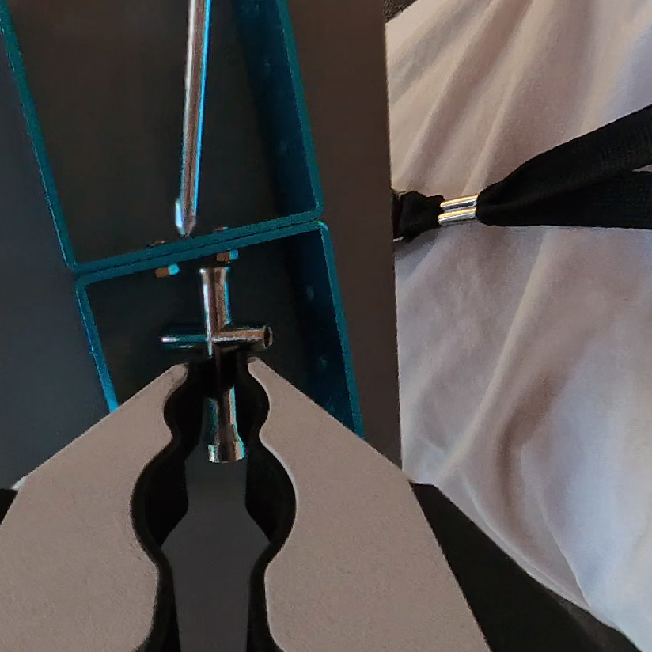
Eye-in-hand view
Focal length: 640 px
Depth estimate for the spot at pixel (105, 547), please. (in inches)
3.1
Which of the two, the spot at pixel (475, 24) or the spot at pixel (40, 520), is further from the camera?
spot at pixel (475, 24)
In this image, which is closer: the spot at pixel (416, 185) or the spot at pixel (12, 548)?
spot at pixel (12, 548)
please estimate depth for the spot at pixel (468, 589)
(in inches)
3.1
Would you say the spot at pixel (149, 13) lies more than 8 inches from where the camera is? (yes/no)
No
